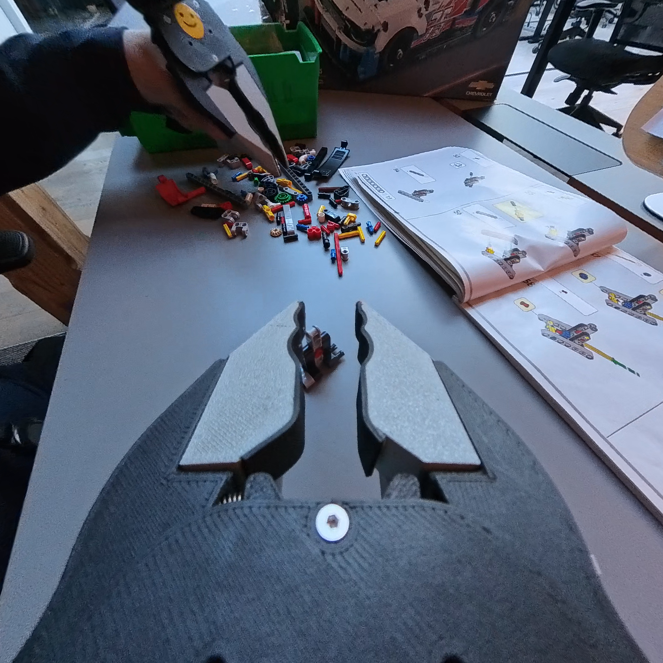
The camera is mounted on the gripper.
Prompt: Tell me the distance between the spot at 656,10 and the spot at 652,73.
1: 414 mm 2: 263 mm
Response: 2: 263 mm

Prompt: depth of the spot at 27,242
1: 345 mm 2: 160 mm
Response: 1: 345 mm

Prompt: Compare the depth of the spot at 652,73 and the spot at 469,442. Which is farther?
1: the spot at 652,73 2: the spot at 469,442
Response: 1: the spot at 652,73

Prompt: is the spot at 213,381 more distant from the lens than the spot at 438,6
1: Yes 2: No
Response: 2: No

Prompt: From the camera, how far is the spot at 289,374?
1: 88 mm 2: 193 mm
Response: 1: 88 mm

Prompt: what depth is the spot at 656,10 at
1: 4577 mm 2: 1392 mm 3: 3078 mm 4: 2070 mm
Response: 2: 1392 mm

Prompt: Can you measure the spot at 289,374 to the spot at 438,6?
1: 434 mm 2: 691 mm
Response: 2: 691 mm

